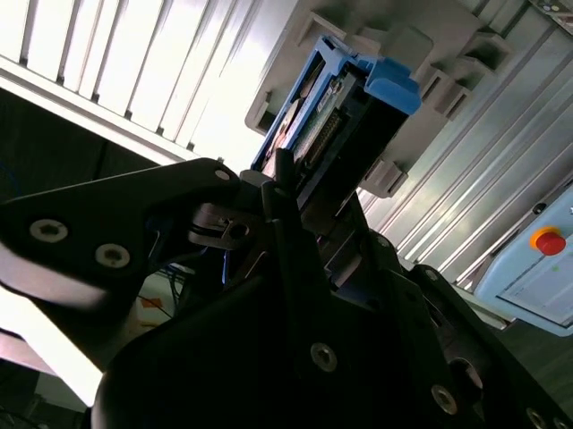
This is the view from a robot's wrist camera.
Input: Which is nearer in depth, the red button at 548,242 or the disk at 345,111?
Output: The disk is closer.
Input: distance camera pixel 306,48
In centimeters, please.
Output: 36.5 cm from the camera.
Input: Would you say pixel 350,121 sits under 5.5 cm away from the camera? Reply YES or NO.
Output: NO
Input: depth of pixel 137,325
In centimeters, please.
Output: Roughly 7.3 cm.
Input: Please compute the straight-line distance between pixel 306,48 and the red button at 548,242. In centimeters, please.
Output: Estimated: 37.1 cm.
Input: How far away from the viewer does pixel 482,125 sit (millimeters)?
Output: 417 mm.
